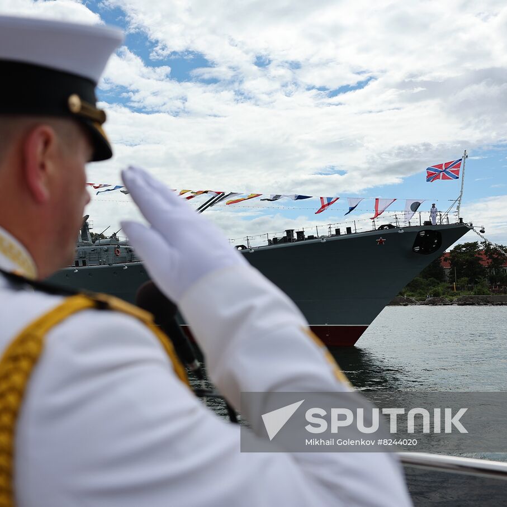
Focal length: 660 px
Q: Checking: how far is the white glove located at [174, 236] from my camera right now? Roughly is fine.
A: roughly 68 centimetres
